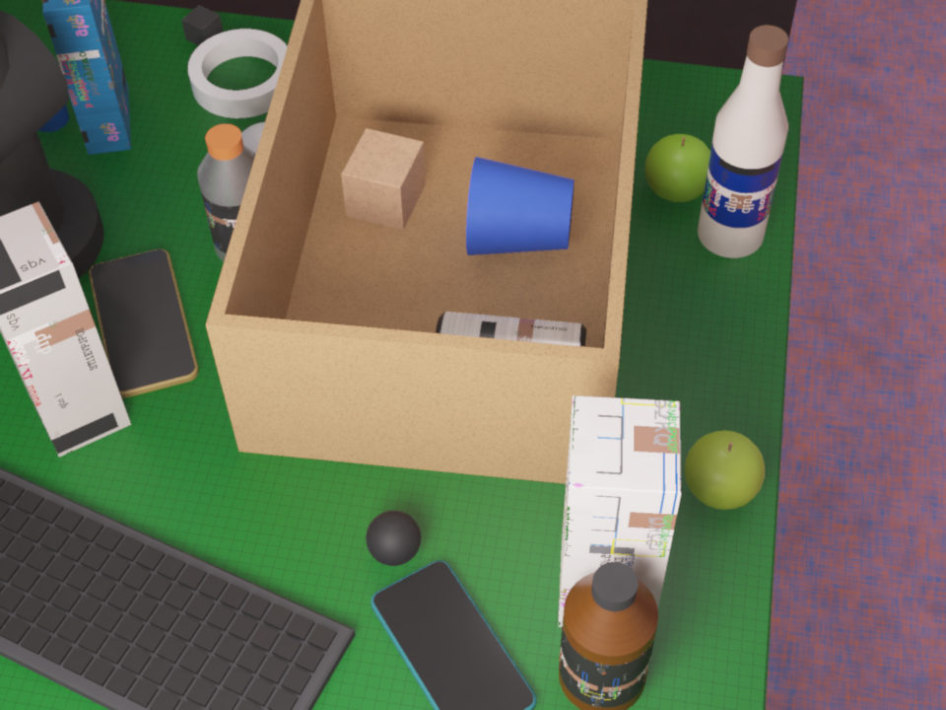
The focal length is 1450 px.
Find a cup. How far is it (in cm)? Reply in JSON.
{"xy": [516, 209], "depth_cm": 124.3}
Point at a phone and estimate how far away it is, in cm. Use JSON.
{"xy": [449, 643], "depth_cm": 107.6}
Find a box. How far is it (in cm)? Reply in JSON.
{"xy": [54, 334], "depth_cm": 108.1}
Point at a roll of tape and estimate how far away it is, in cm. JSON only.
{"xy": [228, 50], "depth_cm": 146.1}
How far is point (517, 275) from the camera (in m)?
1.292
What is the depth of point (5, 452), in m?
1.191
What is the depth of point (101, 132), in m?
1.371
